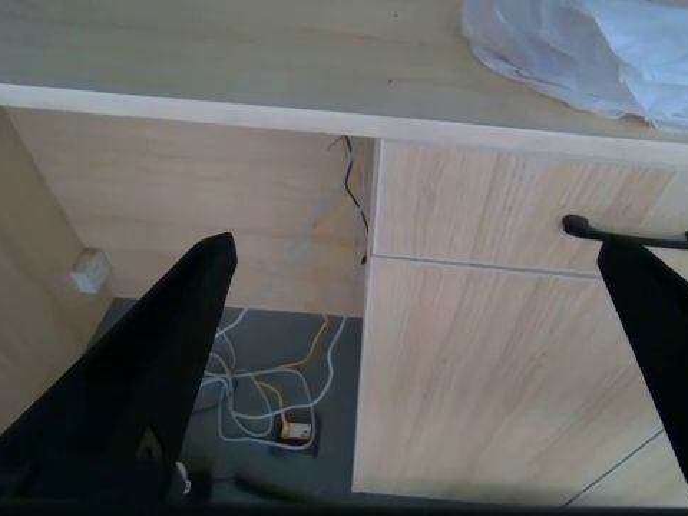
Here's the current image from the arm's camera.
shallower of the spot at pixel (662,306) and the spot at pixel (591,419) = spot at pixel (662,306)
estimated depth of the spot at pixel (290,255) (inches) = 46
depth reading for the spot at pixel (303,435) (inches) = 44
